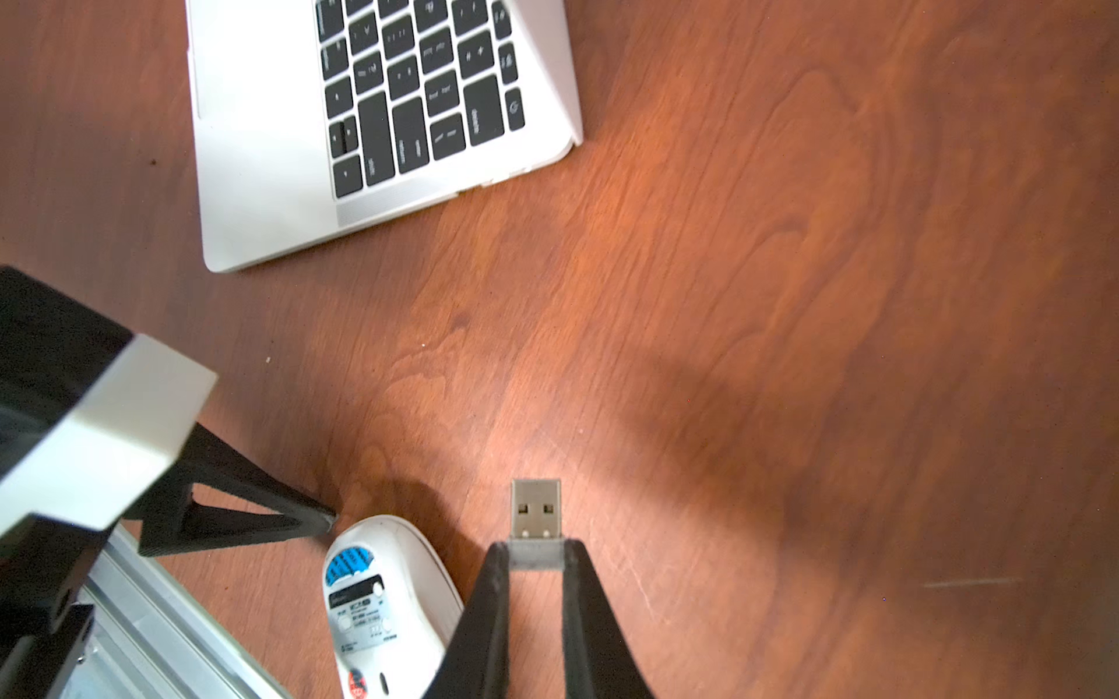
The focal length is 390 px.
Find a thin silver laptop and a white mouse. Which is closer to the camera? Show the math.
Thin silver laptop: at (367, 108), depth ≈ 19.3 cm
White mouse: at (394, 603), depth ≈ 15.3 cm
Comparison: 15.3 < 19.3
Closer: white mouse
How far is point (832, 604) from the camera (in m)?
0.133
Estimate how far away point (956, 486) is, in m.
0.124
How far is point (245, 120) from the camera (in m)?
0.221
